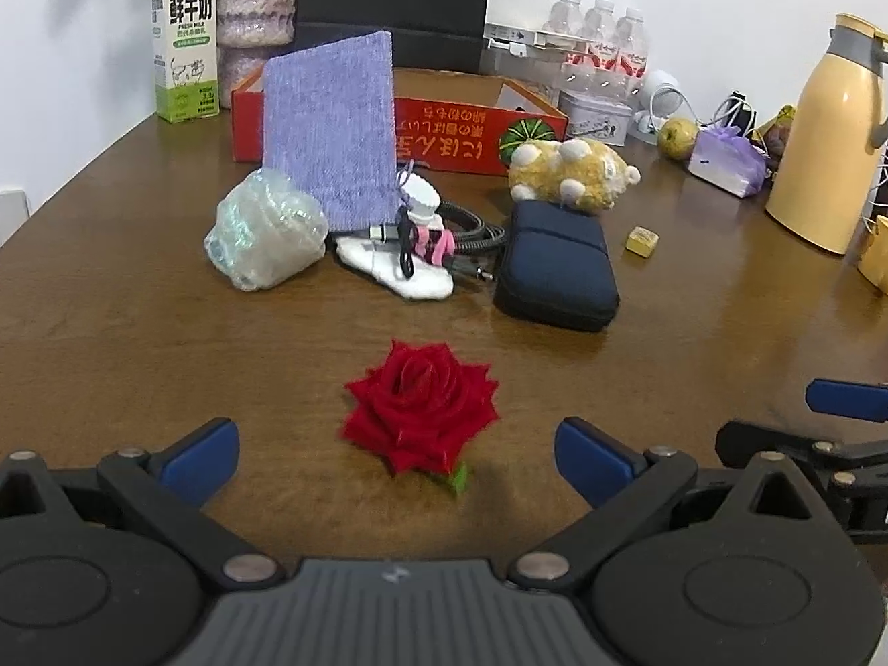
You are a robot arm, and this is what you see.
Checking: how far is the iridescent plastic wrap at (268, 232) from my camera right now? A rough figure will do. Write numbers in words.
Twenty-six centimetres
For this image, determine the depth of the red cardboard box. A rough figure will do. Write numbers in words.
Forty-four centimetres
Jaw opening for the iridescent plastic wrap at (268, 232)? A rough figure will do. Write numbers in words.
Six centimetres
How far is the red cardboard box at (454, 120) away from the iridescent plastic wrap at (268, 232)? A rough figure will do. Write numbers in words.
Twenty-six centimetres
